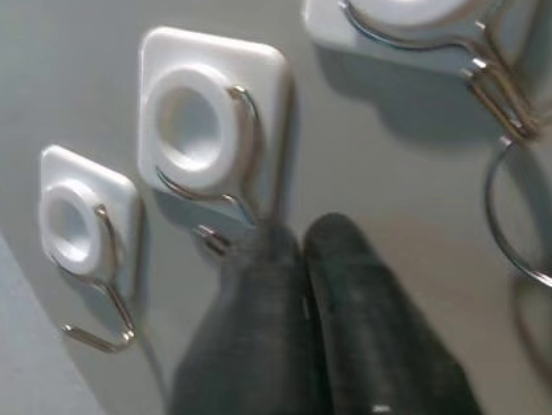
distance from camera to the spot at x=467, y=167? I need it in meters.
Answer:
The spot at x=467, y=167 sits about 0.100 meters away.
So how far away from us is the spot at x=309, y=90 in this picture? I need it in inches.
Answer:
Around 4.4 inches.
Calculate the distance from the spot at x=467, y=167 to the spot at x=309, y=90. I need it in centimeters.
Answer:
Straight line: 3.6 centimeters.
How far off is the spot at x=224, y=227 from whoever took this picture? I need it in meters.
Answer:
Approximately 0.134 meters.
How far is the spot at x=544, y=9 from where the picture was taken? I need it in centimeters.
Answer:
About 8.6 centimeters from the camera.
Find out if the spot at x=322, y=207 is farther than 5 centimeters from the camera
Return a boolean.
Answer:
True
